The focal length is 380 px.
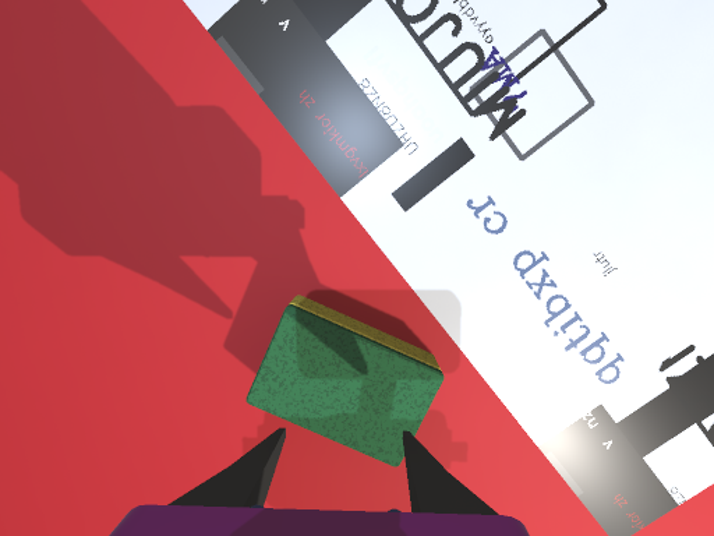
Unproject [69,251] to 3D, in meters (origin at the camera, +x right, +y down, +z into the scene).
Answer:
(-0.163, -0.009, 0.212)

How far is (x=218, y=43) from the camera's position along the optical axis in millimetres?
195

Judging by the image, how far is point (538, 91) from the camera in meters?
0.194

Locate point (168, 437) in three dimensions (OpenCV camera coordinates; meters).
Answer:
(-0.114, 0.102, 0.227)

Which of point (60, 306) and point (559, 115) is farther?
point (60, 306)

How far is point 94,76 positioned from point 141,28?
36 millimetres

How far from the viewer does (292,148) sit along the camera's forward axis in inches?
7.94

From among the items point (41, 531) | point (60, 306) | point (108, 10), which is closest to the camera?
point (108, 10)

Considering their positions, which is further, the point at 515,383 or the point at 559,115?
the point at 515,383

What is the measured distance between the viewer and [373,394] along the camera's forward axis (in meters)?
0.189

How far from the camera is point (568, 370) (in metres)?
0.215

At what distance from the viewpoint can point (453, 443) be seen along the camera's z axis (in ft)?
0.731

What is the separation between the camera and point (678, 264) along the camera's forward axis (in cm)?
20.5

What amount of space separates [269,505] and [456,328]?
158 millimetres

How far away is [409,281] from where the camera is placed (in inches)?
8.26

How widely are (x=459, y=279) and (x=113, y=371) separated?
20.8 centimetres

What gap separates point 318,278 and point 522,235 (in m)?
0.114
